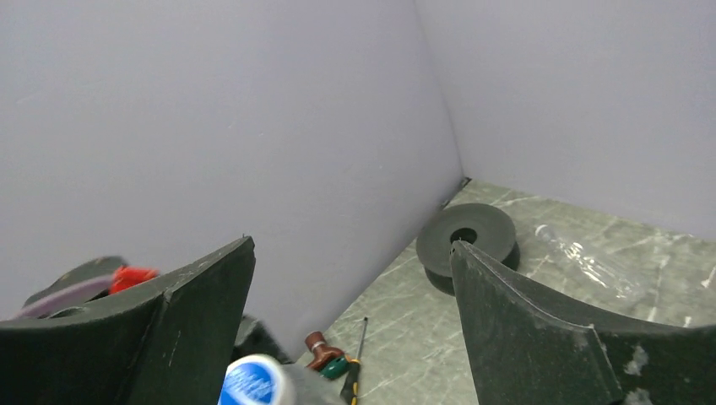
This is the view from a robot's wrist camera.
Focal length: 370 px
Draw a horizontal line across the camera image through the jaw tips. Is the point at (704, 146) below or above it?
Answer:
Above.
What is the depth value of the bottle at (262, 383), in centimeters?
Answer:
15.4 cm.
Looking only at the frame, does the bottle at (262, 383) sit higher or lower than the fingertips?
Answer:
Lower.
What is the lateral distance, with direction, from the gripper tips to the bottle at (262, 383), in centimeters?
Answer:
3.7 cm to the left.
